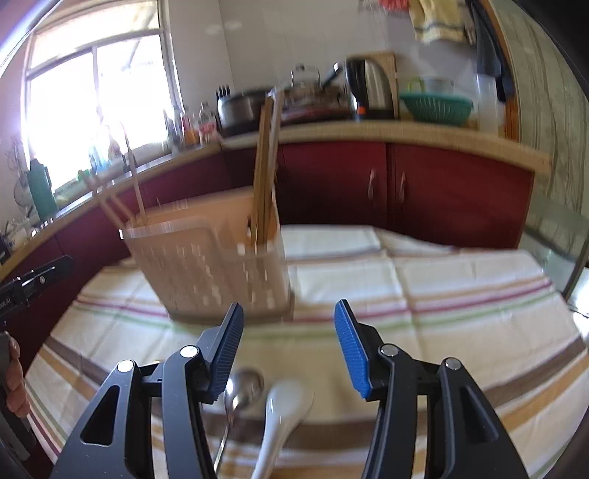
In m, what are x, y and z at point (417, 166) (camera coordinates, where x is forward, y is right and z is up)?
(0.436, 0.302, 0.199)

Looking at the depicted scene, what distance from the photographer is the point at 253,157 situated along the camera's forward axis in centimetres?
79.9

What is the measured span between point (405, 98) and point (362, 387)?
0.86 metres

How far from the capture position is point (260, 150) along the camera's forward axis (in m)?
0.21

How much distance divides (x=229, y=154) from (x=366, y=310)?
863 millimetres

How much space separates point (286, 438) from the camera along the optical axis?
0.14m

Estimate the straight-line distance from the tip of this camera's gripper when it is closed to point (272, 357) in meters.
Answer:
0.12

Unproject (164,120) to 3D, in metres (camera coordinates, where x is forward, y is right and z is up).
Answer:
(1.080, -0.773, 0.827)

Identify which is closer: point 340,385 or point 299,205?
point 340,385

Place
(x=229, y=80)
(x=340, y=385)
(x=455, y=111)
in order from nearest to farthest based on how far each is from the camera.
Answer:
(x=340, y=385)
(x=455, y=111)
(x=229, y=80)

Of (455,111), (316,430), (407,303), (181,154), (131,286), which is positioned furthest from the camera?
(181,154)

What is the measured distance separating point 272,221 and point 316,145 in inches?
17.89

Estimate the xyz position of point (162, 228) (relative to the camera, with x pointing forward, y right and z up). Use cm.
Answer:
(19.3, -12.0, 2.3)

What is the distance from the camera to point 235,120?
91.7cm

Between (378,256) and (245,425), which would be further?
(378,256)

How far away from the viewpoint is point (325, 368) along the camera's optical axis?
0.663 ft

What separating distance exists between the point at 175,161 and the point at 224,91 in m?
0.65

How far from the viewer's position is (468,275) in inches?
10.14

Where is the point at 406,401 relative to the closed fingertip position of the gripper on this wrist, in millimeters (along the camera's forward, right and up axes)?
(-82, 33, -6)

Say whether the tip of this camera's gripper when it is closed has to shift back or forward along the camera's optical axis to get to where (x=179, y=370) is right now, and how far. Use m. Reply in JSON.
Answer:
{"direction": "back", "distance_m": 0.067}

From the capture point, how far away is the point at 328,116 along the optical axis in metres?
0.74

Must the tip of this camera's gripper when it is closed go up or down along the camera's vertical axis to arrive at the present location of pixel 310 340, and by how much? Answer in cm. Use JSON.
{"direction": "down", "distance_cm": 6.0}

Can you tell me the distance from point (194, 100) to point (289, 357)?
164.1cm

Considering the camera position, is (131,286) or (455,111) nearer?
(131,286)

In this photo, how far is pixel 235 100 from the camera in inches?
33.75

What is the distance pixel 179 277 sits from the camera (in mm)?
230

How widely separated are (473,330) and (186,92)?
175.8cm
